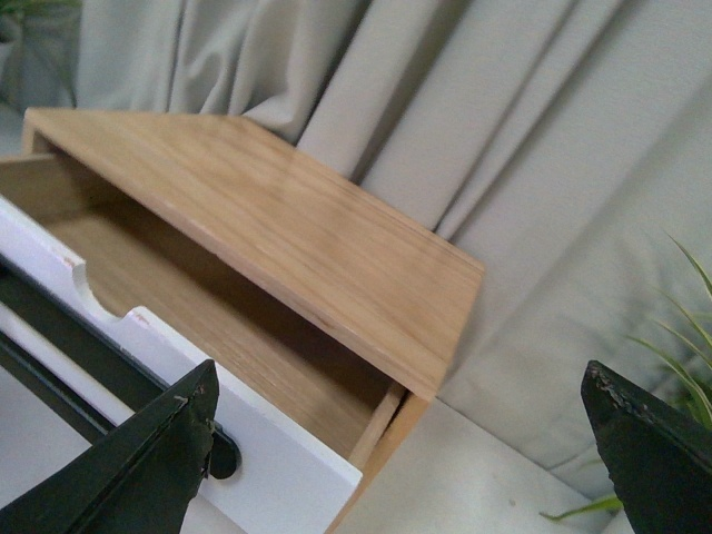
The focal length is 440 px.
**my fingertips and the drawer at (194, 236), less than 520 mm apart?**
Yep.

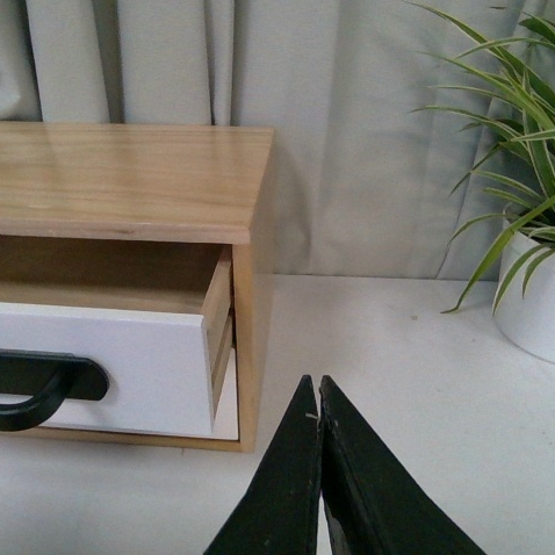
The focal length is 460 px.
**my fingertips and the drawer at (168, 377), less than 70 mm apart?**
Nope.

